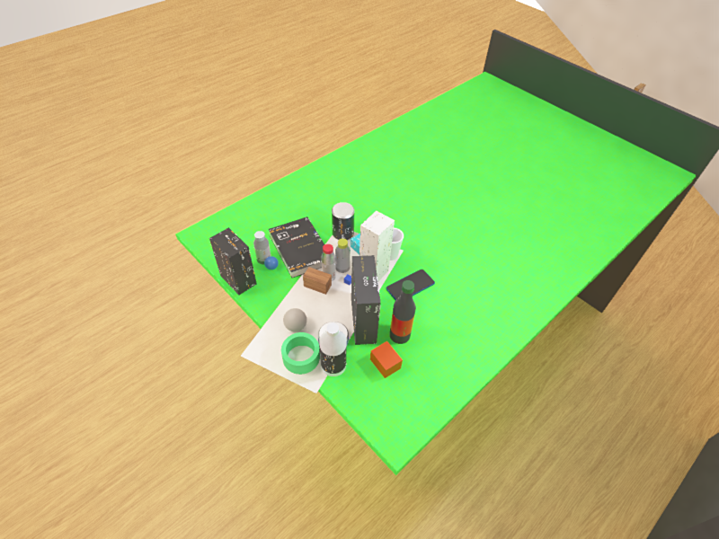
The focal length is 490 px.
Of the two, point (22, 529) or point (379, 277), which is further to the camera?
point (22, 529)

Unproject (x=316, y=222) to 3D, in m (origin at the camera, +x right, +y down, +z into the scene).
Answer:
(-0.146, -0.162, 1.672)

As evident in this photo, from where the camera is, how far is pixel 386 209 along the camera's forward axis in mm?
1722

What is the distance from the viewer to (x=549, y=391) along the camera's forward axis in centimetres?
229.9

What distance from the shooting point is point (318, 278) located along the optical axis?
145.2 cm

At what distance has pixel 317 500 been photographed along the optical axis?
6.439 feet

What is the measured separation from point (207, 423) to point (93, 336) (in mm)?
780

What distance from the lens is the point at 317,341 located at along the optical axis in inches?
51.65

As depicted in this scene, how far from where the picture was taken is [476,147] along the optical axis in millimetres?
1970

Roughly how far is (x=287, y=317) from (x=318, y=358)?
14.4 centimetres

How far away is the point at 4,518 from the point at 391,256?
181.6 centimetres

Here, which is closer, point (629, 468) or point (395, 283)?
point (395, 283)

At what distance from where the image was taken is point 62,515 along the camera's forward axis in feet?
6.246

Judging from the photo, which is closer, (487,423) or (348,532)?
(348,532)

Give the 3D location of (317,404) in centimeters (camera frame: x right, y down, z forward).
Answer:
(-19.0, 61.6, 222.4)

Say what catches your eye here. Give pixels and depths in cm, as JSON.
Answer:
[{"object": "bottle", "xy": [332, 350], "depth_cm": 120.2}, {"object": "box", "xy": [377, 241], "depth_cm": 134.9}, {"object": "ball", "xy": [295, 320], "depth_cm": 133.9}, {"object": "can", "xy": [342, 221], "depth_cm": 154.5}]

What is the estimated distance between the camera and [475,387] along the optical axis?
4.239 feet

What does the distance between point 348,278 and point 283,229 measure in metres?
0.290
